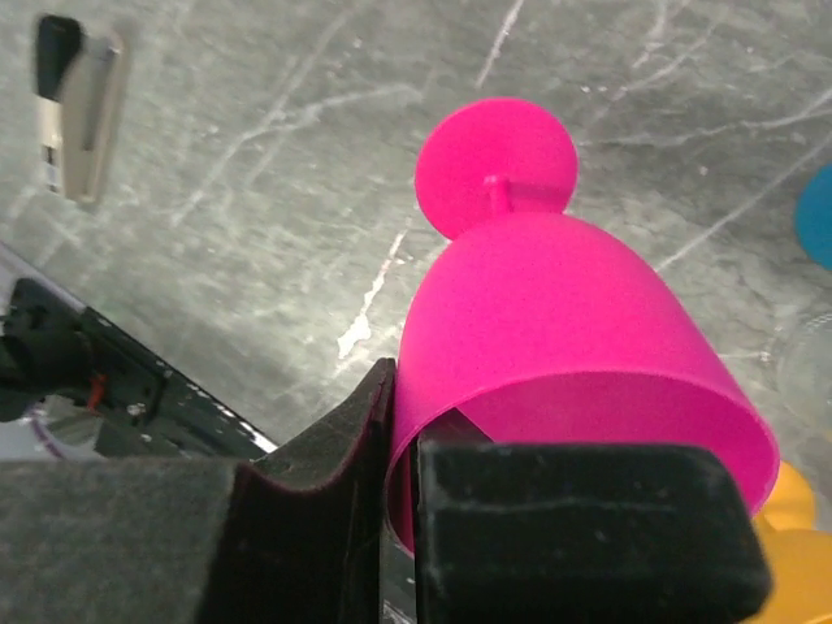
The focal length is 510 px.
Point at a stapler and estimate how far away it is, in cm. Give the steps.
Position in the image: (79, 68)
Opposite edges: (67, 198), (83, 29)
Size in pixels = sqrt((83 - 67)^2 + (198 - 29)^2) = 170 px
Real size ≈ 14.1 cm
Depth = focal length * real size / size in pixels = 510 * 14.1 / 170 = 42.3 cm
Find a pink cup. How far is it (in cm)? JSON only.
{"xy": [544, 332], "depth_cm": 9.6}
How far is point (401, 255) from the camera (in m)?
0.392
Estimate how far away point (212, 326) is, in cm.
45.2
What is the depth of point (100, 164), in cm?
46.4
